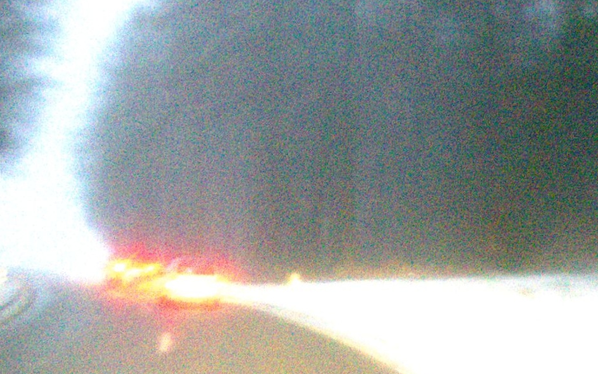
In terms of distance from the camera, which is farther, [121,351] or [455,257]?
[455,257]

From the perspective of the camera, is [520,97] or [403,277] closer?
[520,97]

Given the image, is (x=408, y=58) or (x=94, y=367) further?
(x=408, y=58)

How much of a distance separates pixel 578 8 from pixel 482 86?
654 centimetres

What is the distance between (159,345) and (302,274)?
13442 mm

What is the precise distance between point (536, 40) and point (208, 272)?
432 inches

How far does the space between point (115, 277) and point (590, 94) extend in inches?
1042

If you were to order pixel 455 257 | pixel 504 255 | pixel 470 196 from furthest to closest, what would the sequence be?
pixel 455 257 → pixel 470 196 → pixel 504 255

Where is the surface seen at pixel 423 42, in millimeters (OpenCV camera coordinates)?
(2984, -3288, 24622)

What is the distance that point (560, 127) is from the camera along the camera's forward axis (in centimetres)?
2442

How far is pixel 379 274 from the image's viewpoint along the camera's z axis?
33.3 meters

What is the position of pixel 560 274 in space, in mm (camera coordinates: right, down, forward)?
(5064, 1616, 19597)

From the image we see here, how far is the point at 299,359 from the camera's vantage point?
1464 centimetres

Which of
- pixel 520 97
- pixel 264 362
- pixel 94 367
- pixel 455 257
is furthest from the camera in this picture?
pixel 455 257

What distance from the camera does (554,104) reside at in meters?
23.4

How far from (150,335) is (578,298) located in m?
7.52

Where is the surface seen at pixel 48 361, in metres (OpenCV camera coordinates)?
(-3.40, 2.25, 13.89)

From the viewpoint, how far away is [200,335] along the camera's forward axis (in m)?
18.6

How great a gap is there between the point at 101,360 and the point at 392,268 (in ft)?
67.6

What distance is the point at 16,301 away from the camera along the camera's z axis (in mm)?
28451

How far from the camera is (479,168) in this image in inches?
1081

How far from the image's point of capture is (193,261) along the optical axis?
29612mm

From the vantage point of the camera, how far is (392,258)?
3439 centimetres
